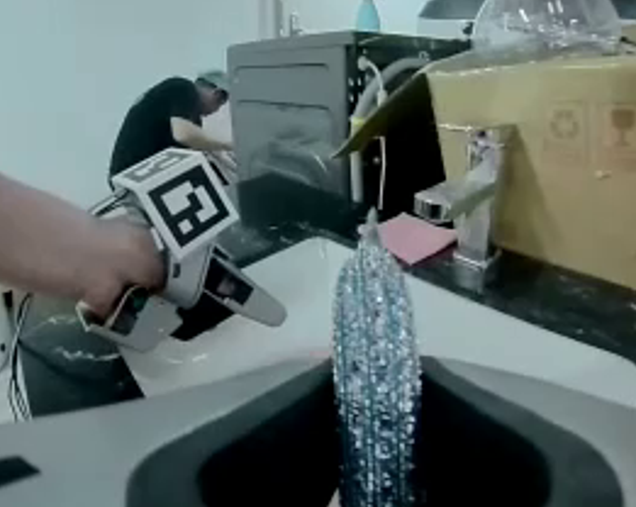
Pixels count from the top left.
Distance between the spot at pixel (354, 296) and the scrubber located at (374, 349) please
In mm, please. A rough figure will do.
15 millimetres.
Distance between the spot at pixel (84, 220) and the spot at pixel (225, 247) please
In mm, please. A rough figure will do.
244 millimetres.
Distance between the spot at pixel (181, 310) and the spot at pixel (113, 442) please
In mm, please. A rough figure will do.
299 millimetres.
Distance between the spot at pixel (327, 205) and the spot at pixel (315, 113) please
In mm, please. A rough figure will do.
295 millimetres.
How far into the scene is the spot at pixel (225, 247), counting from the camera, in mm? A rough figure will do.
512 millimetres.
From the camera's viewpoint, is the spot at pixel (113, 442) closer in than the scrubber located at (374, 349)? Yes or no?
Yes.
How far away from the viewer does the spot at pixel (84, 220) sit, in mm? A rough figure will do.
276 millimetres.
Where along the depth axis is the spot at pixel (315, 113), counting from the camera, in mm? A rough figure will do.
797 millimetres.
